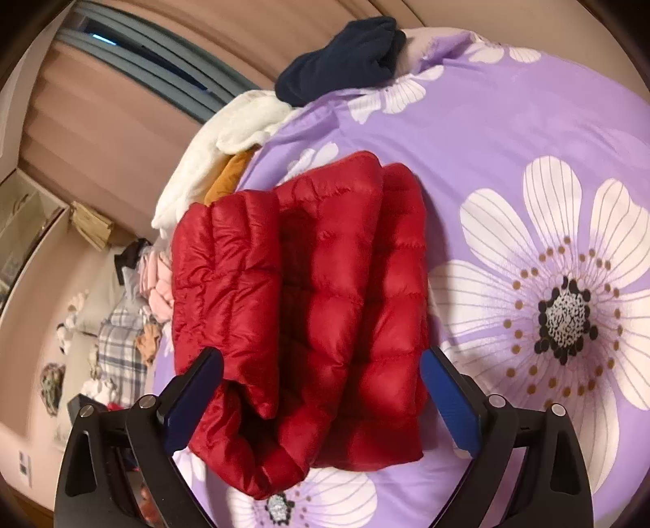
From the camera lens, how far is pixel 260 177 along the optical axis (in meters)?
0.50

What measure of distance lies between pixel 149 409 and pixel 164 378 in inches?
28.66

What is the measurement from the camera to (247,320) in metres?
0.14

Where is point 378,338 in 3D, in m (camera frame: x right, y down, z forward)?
(0.029, 0.033, 0.149)

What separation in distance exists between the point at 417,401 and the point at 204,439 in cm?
12.7

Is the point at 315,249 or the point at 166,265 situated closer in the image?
the point at 315,249

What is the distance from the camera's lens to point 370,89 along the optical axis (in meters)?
0.37

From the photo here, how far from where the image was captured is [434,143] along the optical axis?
24.7 centimetres

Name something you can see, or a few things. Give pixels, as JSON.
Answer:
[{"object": "floor", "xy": [35, 509]}]

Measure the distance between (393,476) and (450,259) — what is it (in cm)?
17.1

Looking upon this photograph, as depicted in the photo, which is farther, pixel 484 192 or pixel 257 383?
pixel 484 192

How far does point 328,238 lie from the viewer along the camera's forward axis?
169 mm

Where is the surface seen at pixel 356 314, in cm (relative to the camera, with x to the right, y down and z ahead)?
(1.5, 1.8, 14.5)

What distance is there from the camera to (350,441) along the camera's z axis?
139mm

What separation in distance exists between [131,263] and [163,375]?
35.70 inches

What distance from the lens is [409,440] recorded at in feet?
0.41

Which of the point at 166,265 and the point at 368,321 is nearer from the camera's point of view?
the point at 368,321

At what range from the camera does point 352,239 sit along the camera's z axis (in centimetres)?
15.5
